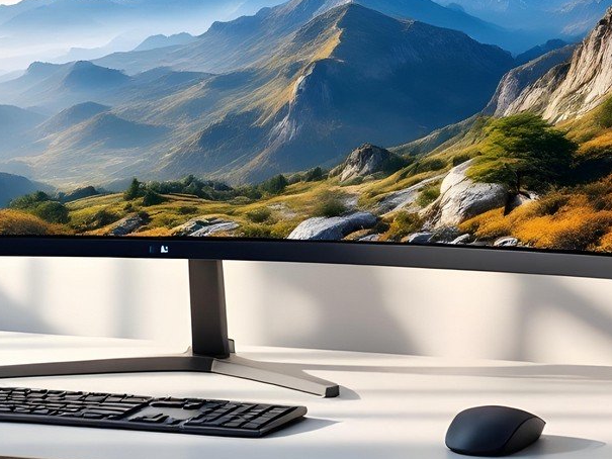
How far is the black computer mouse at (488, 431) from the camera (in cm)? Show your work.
Edges: (445, 431), (543, 431)
Physical size: about 9.1 cm
Size in pixels = 543 - 445 = 98 px
Focal length: about 1380 px
Distance from the camera = focal length * physical size / size in pixels = 1380 * 9.1 / 98 = 128.1 cm
